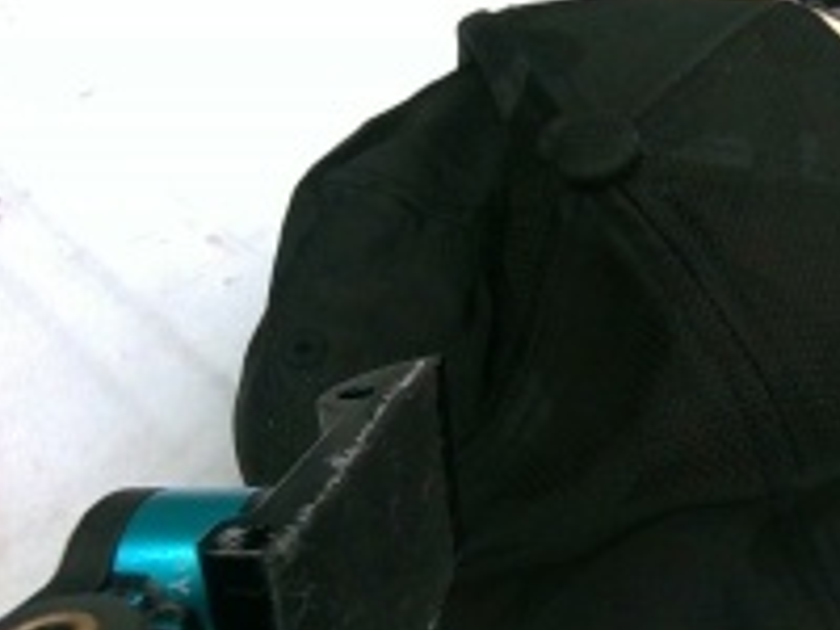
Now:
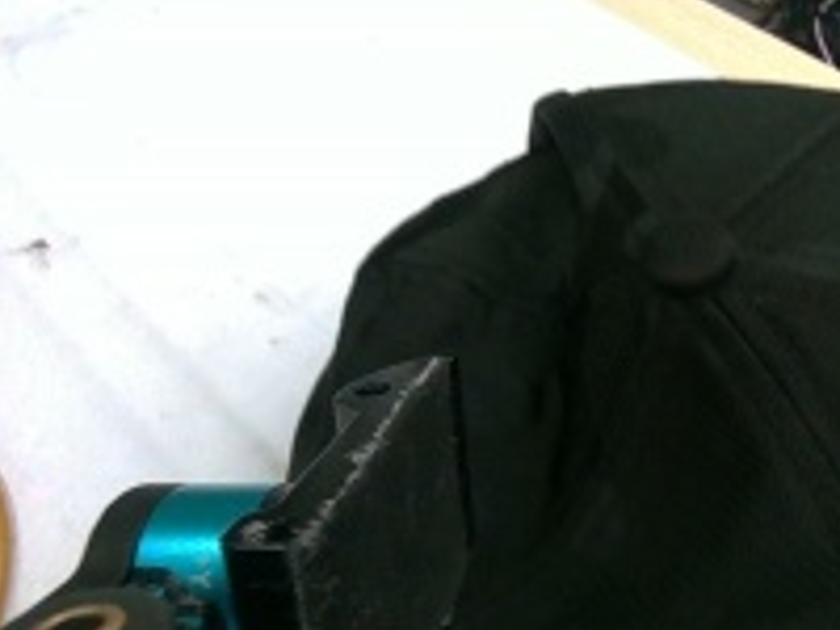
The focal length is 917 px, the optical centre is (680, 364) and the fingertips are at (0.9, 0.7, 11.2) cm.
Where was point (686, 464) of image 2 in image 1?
[602, 346]
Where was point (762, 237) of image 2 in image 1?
[668, 132]
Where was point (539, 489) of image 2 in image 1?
[473, 385]
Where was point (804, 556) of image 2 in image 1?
[712, 421]
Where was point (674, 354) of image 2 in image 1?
[588, 246]
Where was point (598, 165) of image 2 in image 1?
[514, 75]
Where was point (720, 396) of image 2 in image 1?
[630, 281]
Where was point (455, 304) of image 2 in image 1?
[388, 219]
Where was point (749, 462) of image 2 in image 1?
[658, 338]
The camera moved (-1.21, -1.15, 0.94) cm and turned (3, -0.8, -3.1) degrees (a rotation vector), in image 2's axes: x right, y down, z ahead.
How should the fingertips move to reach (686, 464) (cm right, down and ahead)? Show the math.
Match in image 1: (602, 346)
Lens distortion: small
Without the rotation = (602, 346) rotated by (-3, 0.8, 3.1) degrees = (615, 390)
Shift in y = 390 - 464 = -74 px
Pixels from centre = 390 - 364 = 26 px
Depth = (focal length * move down - pixels from centre * move ahead) / shift = (917 * (-1.15) - 26 * 0.94) / (-74) = (-1054.55 - 24.44) / (-74) = -1078.99 / (-74) = 14.6 cm
Right of the camera = (x - centre x) * depth / focal length = (686 - 680) * 14.6 / 917 = 0.1 cm
Down from the camera = (y - centre y) * depth / focal length = (464 - 364) * 14.6 / 917 = 1.6 cm
From the fingertips = (right, down, depth) - fingertips = (0.1, 1.6, 14.6) - (0.9, 0.7, 11.2) = (-0.8, 0.9, 3.4) cm
If I closed now, would that point be between the fingertips? no
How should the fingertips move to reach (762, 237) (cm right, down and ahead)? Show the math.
Match in image 1: (668, 132)
Lens distortion: small
Without the rotation = (668, 132) rotated by (-3, 0.8, 3.1) degrees = (692, 182)
Shift in x = 692 - 762 = -70 px
Pixels from centre = 692 - 680 = 12 px
Depth = (focal length * move right - pixels from centre * move ahead) / shift = (917 * (-1.21) - 12 * 0.94) / (-70) = (-1109.57 - 11.28) / (-70) = -1120.85 / (-70) = 16.0 cm
Right of the camera = (x - centre x) * depth / focal length = (762 - 680) * 16.0 / 917 = 1.4 cm
Down from the camera = (y - centre y) * depth / focal length = (237 - 364) * 16.0 / 917 = -2.2 cm
From the fingertips = (right, down, depth) - fingertips = (1.4, -2.2, 16.0) - (0.9, 0.7, 11.2) = (0.5, -2.9, 4.8) cm
If I closed now, would that point be between the fingertips? no
